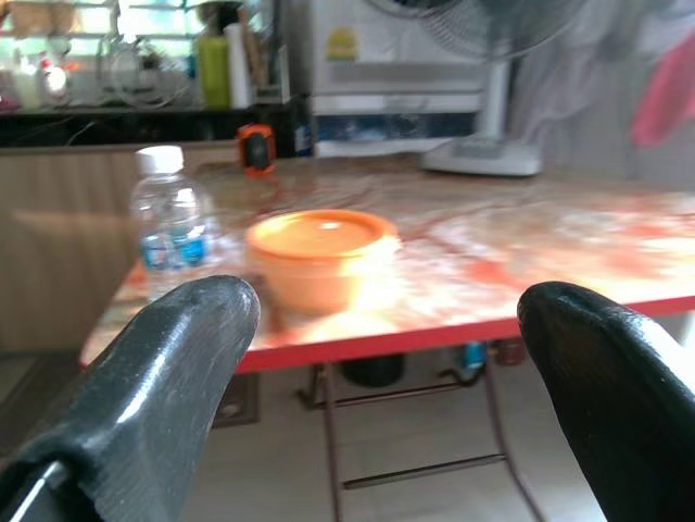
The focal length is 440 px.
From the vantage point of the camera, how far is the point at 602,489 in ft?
0.250

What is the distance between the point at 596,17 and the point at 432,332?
1041mm

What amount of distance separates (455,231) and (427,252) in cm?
9.1

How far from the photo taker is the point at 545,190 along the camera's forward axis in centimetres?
77.8

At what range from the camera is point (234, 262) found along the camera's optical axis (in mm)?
468

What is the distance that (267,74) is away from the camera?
54.32 inches

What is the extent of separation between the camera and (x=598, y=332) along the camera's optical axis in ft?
0.244

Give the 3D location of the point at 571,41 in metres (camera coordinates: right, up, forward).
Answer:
(0.544, 0.527, 1.066)

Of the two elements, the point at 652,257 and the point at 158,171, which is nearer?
the point at 158,171

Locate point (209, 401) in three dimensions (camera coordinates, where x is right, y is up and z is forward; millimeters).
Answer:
(-25, -26, 79)

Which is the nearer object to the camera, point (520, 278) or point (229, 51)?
point (520, 278)

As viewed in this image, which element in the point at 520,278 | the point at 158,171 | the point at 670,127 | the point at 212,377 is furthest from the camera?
the point at 670,127

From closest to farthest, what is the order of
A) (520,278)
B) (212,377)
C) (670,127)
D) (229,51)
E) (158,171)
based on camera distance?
(212,377) < (158,171) < (520,278) < (670,127) < (229,51)

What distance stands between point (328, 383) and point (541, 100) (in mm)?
922

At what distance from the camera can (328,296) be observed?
13.87 inches

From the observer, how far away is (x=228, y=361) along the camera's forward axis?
0.088 m

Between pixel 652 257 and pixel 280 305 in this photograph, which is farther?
pixel 652 257

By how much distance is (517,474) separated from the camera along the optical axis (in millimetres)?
872

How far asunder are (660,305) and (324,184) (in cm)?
56.9

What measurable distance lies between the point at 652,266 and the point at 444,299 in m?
0.245

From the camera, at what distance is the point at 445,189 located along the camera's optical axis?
2.578ft

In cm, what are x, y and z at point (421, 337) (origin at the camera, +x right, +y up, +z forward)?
(5.8, -6.3, 34.6)

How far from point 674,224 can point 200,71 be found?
132.6 centimetres
